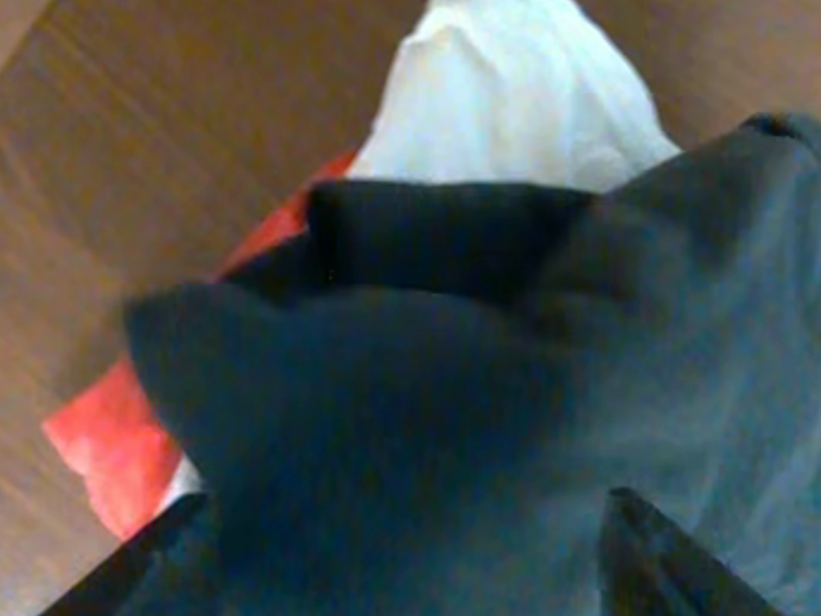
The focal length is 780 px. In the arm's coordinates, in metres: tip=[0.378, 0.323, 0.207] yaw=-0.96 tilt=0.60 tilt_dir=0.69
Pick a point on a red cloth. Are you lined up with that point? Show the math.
Red cloth: pixel (96, 414)
Spot straight below the gripper: (439, 417)
Error right in the picture ≈ -0.131 m
Error up in the picture ≈ 0.001 m
Picture right, in the arm's axes = (cos(yaw), sin(yaw)) = (cos(-0.96), sin(-0.96)) = (0.574, -0.819)
Picture up, in the arm's axes = (-sin(yaw), cos(yaw)) = (0.819, 0.574)
Move = error right × picture right + error up × picture up = -0.131 × (0.574, -0.819) + 0.001 × (0.819, 0.574) = (-0.074, 0.108) m
Target = tip + move = (0.378, 0.323) + (-0.074, 0.108) = (0.304, 0.431) m
Length of the move = √((-0.074)² + 0.108²) = 0.131 m
Lined up (within 0.02 m)? 0.131 ≥ 0.02, so no
